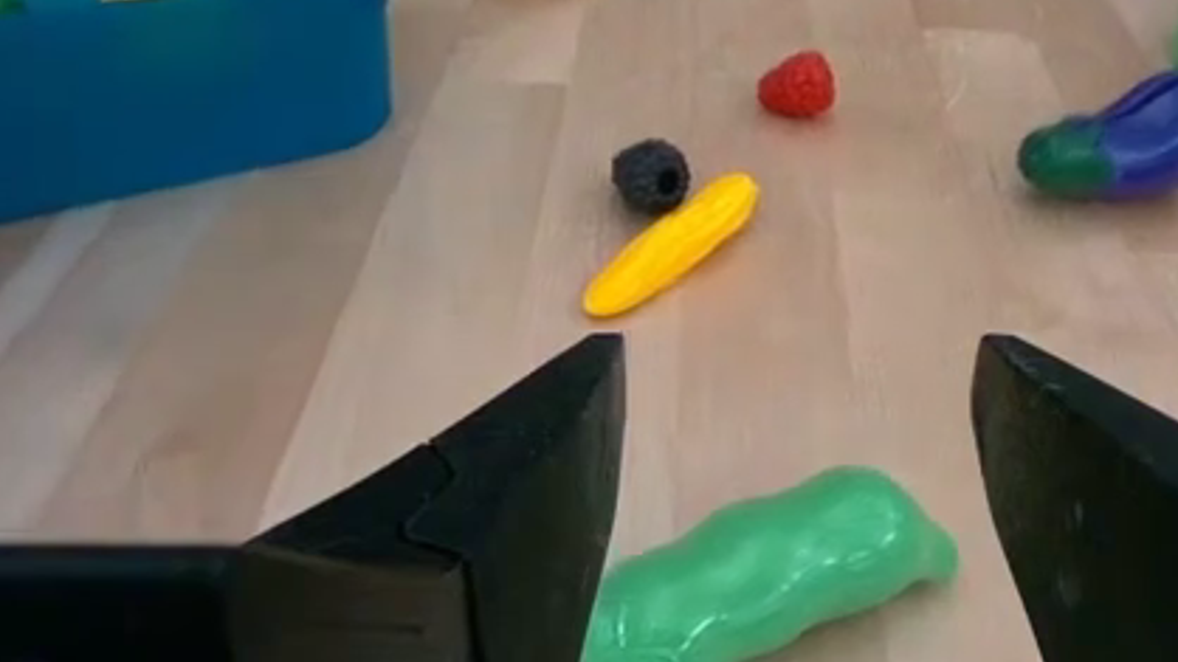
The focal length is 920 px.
Which one is physically more compact, the dark berry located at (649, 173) or the eggplant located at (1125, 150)? dark berry
If the eggplant were picked up and set down at the dark berry, which way would it have moved across the image: left or right? left
Is the eggplant to the left or right of the strawberry located at (801, 80) in the image? right
